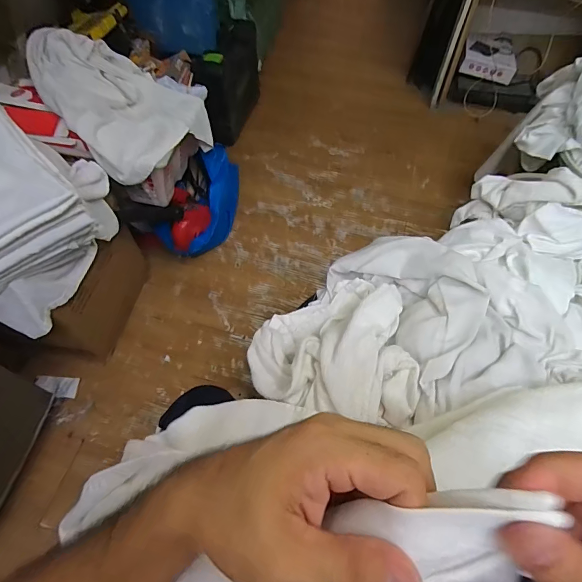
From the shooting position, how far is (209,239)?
1.192 meters

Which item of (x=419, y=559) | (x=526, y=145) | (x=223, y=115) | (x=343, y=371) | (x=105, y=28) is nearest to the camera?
(x=419, y=559)

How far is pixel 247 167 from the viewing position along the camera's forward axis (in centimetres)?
145.3

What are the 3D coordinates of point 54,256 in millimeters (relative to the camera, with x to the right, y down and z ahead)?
(-452, -66, 724)

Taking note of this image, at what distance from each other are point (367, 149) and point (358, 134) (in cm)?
10.7

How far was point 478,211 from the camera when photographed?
2.711ft

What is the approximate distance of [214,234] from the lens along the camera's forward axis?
1206 mm

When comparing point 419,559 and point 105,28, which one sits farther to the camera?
point 105,28

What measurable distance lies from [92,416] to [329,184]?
3.588ft

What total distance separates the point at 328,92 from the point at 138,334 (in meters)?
1.394

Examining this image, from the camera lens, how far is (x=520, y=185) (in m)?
0.758

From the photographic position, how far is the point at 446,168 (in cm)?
145.8

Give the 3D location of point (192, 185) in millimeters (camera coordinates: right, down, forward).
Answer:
(-340, -362, 1307)

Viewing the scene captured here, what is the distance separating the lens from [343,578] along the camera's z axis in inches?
5.85

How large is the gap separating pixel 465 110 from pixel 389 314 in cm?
143.8

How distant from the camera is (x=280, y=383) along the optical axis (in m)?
0.588

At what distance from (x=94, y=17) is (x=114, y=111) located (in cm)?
53.0

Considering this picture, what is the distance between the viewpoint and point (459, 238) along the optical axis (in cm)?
74.9

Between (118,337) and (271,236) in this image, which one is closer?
(118,337)

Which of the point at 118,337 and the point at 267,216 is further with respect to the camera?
the point at 267,216

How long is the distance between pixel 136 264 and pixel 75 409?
414 millimetres

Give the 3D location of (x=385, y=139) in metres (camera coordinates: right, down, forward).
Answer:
(0.395, -0.638, 1.593)

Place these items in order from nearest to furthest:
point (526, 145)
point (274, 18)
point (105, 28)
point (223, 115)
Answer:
1. point (526, 145)
2. point (105, 28)
3. point (223, 115)
4. point (274, 18)
